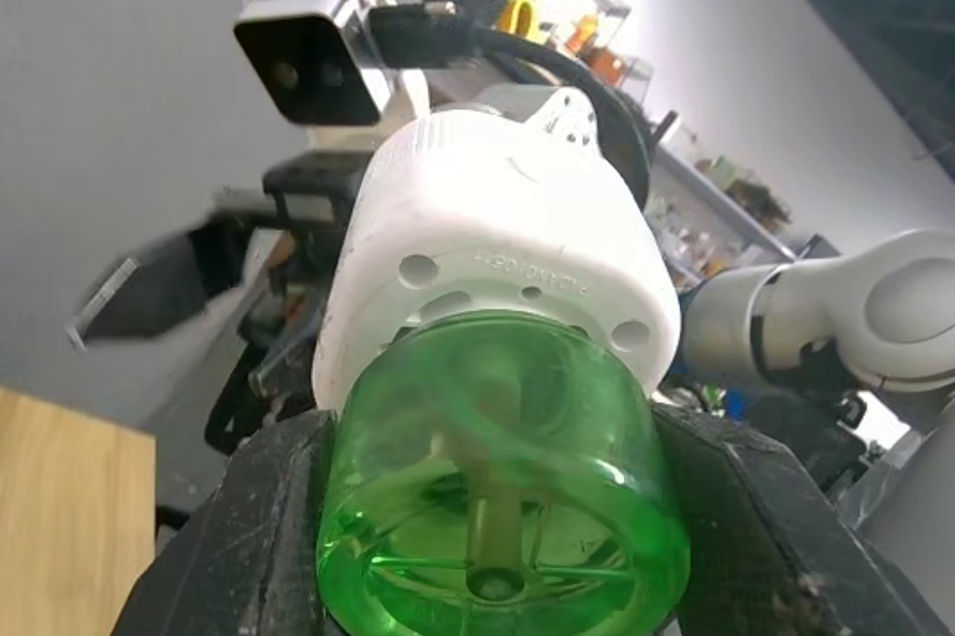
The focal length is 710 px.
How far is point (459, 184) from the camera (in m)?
0.102
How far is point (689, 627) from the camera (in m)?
0.085
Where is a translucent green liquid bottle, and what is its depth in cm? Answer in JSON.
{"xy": [506, 543], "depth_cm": 8.2}
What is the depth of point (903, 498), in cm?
28.5
